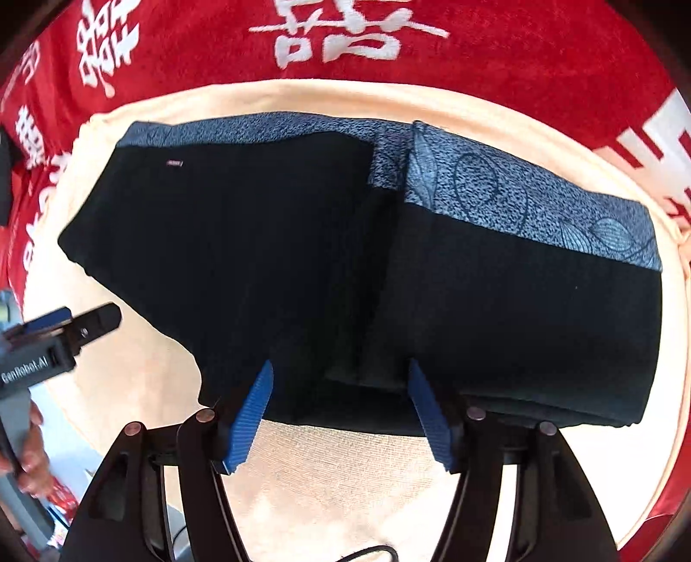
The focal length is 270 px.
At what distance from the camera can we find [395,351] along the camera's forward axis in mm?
111

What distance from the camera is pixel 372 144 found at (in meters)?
0.139

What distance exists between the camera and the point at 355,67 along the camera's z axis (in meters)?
0.150

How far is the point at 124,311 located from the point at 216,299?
0.124 m

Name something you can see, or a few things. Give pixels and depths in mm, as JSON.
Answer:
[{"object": "pants", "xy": [259, 259], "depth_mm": 136}, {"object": "waistband", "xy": [519, 203], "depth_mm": 112}, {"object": "cream cloth", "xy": [346, 475], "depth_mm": 125}]

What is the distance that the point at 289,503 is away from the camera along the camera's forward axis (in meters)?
0.127

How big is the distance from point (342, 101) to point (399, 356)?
0.189m

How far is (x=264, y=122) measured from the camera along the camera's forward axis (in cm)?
16.1

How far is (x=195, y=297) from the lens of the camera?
14.7cm

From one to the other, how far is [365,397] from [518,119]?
0.221m

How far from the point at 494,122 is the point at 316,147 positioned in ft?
0.444

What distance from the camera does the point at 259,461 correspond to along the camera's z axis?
13.6 cm

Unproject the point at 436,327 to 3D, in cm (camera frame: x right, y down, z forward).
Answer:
(4.1, 1.5, 11.0)

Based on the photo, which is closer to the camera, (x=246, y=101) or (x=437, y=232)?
(x=437, y=232)

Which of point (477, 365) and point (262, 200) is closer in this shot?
point (477, 365)

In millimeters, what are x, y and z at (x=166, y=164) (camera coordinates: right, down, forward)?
(-148, -109, 172)

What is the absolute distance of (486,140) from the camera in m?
0.153
